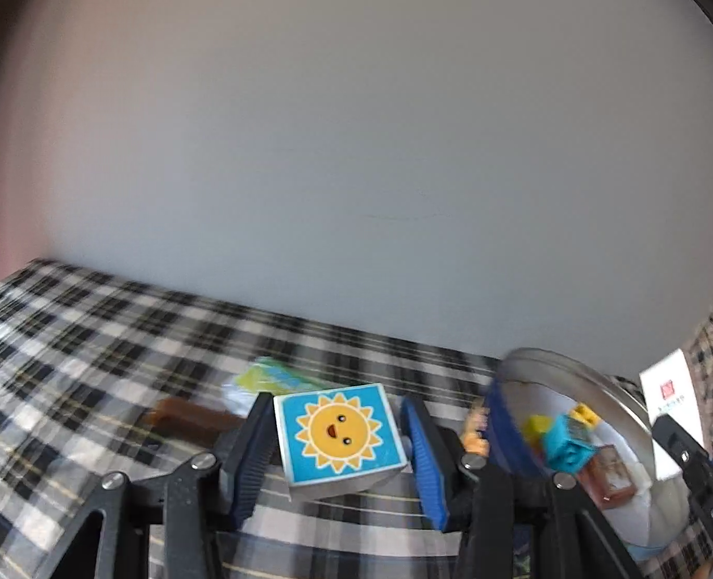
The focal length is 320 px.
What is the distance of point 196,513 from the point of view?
5.0 cm

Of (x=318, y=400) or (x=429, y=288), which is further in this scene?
(x=429, y=288)

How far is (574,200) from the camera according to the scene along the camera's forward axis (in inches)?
13.33

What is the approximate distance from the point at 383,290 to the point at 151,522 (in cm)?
34.0

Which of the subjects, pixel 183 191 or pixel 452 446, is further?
pixel 183 191

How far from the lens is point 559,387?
1.079 ft

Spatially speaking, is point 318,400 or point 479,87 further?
point 479,87

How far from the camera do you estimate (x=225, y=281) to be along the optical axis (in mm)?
365

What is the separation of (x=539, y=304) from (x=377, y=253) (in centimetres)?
23.9

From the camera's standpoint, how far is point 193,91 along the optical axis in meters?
0.284

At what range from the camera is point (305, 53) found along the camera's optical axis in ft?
0.910

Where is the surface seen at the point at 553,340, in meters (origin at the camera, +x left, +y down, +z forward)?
(-0.300, 0.070, 0.413)

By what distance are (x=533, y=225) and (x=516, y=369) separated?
17.9 centimetres

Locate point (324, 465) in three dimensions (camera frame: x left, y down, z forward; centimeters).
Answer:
(0.9, 5.1, 8.2)

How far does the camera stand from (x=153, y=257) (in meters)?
0.348

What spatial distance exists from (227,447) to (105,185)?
42.1cm

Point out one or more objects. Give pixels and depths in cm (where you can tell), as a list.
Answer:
- plaid cloth (62,360)
- teal brick (569,446): 18.6 cm

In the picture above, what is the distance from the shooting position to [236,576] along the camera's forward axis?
4.06 inches
